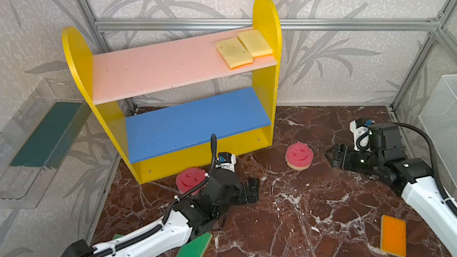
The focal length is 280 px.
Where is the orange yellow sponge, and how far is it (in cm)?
(393, 233), 86.5 cm
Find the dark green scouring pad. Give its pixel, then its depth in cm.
(51, 140), 64.6 cm
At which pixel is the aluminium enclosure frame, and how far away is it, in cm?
(142, 25), 95.4 cm
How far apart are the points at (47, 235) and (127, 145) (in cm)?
32.9
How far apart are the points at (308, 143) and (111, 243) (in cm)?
79.5
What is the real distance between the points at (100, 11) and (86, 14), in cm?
4.7
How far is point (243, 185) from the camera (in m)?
0.733
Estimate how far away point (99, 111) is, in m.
0.704
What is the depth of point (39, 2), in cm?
74.6
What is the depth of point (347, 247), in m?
0.851
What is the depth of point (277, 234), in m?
0.874
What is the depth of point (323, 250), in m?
0.847
